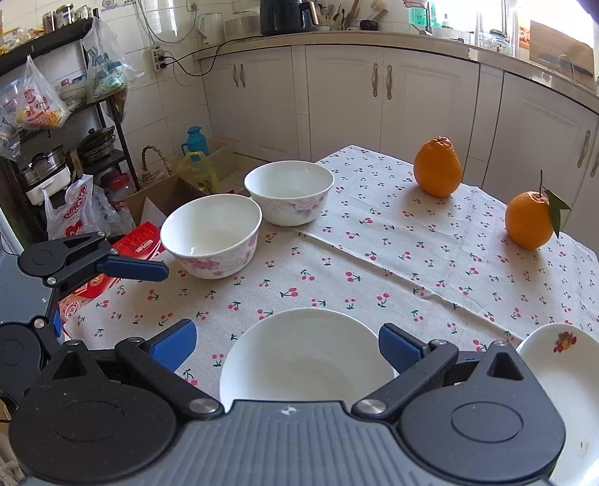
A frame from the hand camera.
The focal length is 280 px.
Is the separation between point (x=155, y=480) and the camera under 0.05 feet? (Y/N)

N

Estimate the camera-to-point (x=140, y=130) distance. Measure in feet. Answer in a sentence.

Along the camera's viewing axis, point (x=140, y=130) is 5 feet out.

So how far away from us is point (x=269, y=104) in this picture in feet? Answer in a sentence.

The distance between the lens and point (x=269, y=104) is 5 feet.

